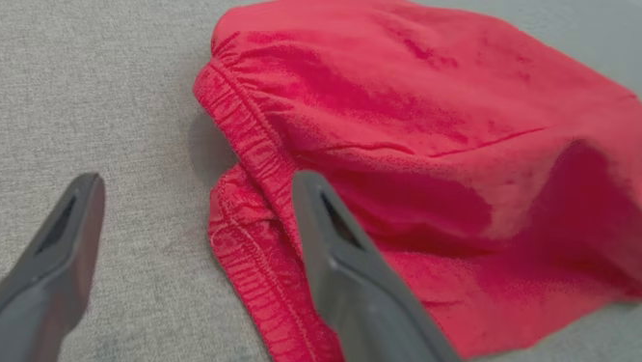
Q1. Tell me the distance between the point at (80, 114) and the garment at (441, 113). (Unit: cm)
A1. Roughly 15.7 centimetres.

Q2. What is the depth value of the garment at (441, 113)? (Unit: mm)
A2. Roughly 190 millimetres.

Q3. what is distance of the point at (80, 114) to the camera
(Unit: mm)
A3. Roughly 205 millimetres.

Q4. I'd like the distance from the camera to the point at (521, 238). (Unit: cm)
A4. Roughly 21.9 centimetres.

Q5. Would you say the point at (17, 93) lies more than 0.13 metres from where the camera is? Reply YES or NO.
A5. YES.

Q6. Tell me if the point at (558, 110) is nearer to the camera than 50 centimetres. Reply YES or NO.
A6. YES.

